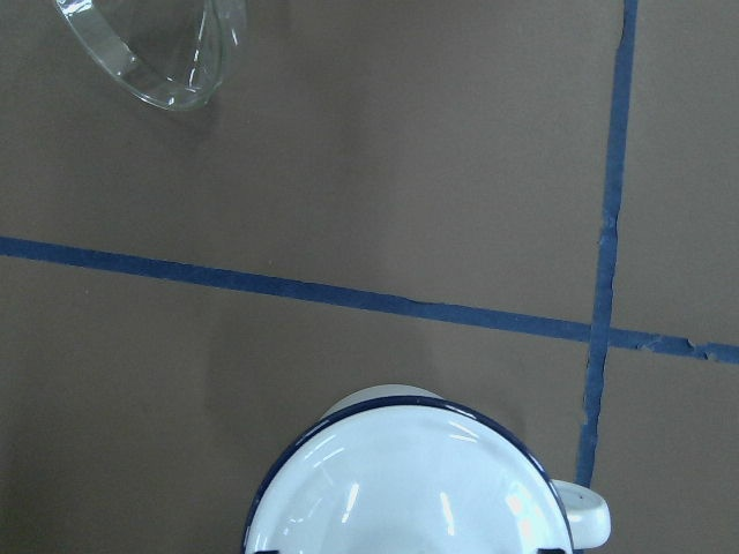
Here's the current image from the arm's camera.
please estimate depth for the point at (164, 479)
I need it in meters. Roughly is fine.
approximately 0.27 m
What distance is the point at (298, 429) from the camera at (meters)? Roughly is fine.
approximately 0.28 m
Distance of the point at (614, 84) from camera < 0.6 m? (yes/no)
yes
